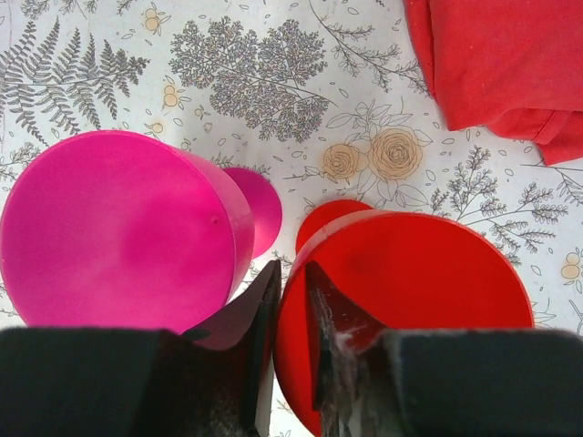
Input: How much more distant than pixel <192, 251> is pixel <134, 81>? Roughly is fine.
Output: 7 cm
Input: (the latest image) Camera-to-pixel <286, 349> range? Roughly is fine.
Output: 13 cm
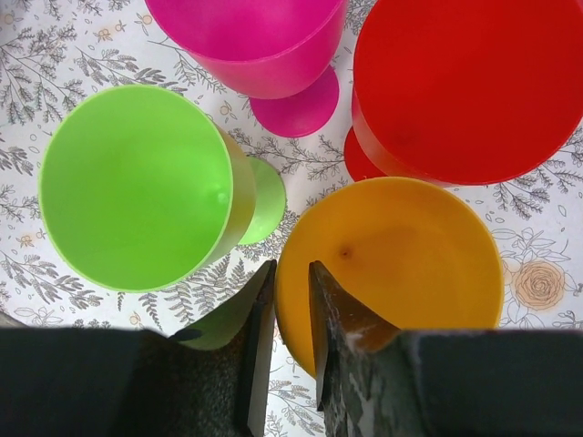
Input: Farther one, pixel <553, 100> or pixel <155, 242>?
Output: Pixel <155, 242>
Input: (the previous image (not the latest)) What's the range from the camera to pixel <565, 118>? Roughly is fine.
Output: 23 cm
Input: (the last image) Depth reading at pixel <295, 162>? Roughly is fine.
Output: 30 cm
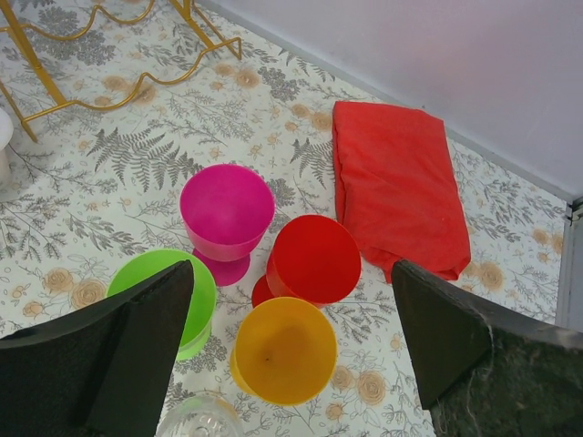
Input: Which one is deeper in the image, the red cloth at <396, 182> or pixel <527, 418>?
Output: The red cloth at <396, 182>
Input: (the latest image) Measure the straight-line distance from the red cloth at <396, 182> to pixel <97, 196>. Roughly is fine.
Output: 42 cm
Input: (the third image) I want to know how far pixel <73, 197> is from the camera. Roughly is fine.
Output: 46 cm
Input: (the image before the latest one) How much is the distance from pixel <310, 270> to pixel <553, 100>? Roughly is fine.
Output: 11 cm
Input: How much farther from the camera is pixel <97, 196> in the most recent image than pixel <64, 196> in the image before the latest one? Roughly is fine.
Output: 31 cm
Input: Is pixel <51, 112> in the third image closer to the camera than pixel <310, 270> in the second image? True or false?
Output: False
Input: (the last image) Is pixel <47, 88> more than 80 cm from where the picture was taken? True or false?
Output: False
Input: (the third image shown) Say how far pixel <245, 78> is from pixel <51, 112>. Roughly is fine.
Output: 30 cm
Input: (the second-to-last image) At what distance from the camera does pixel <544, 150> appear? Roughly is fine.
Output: 13 cm
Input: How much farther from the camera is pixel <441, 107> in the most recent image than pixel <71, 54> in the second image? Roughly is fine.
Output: 34 cm
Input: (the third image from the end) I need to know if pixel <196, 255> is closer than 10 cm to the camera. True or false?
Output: False
